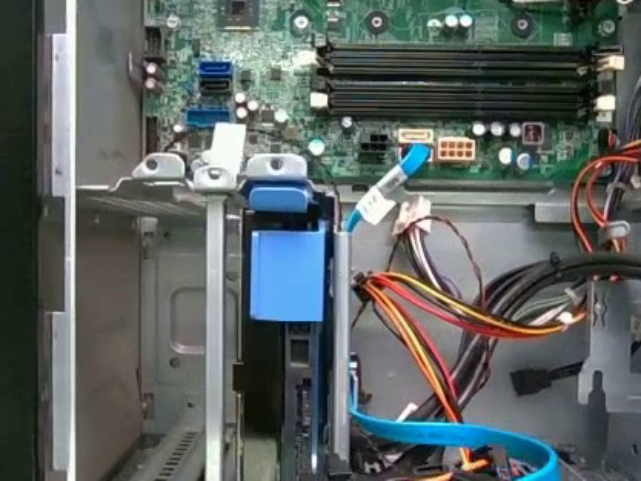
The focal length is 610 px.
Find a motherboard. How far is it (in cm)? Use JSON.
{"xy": [342, 22], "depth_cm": 31.2}
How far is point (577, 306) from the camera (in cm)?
27.6
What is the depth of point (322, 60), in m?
0.299
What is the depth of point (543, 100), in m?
0.308
